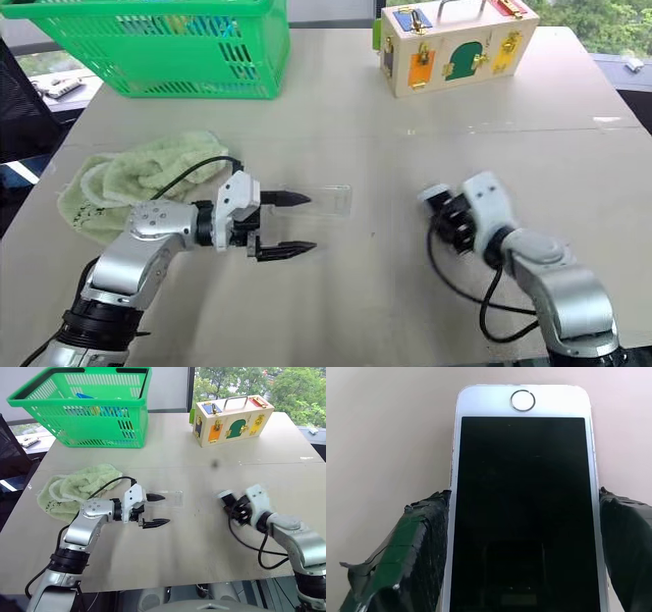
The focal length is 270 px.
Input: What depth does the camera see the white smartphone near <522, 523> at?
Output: roughly 3.6 inches
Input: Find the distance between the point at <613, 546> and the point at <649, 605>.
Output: roughly 0.8 inches
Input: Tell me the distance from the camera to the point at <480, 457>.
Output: roughly 4.0 inches
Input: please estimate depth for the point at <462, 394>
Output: roughly 4.3 inches
